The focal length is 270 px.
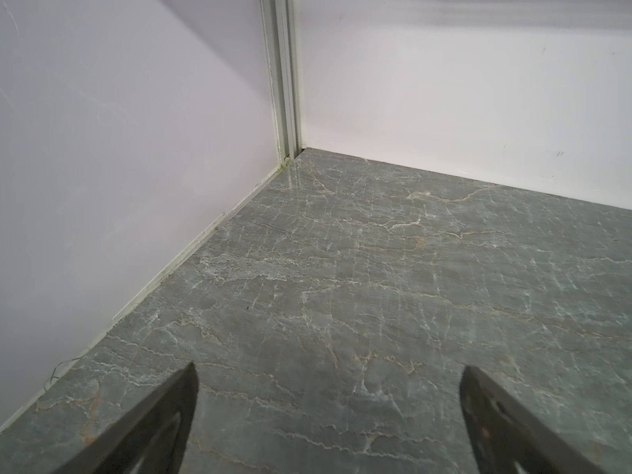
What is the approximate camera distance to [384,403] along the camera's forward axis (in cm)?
18.2

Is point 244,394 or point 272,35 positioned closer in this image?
point 244,394

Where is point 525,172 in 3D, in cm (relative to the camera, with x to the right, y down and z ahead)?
(29.6, -8.5, 36.9)

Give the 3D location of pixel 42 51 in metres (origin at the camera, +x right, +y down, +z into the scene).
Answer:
(-0.182, -0.116, 0.180)

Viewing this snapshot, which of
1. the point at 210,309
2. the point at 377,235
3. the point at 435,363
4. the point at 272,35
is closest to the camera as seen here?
the point at 435,363

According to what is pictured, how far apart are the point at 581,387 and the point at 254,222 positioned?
31.9cm

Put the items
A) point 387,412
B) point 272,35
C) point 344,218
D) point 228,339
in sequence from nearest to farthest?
point 387,412, point 228,339, point 344,218, point 272,35

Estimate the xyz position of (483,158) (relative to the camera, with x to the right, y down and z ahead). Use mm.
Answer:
(244, -106, 381)

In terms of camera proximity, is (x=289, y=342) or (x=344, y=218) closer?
(x=289, y=342)

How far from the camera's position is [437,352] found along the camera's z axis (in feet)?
0.671

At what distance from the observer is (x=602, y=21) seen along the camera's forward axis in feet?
0.883

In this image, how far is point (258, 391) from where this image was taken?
0.626 ft

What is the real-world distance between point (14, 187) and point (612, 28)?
0.547m

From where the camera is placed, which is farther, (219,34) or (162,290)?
(219,34)

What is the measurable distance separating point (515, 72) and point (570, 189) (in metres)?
0.167

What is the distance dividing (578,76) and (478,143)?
11.6cm

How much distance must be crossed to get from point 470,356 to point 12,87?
1.168 feet

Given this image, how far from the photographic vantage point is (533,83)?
31.7 centimetres

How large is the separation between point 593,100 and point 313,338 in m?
0.406

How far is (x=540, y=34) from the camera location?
29.3cm

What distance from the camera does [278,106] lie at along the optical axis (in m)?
0.432

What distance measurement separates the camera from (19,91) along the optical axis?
0.573 feet

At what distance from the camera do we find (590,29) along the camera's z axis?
0.275m
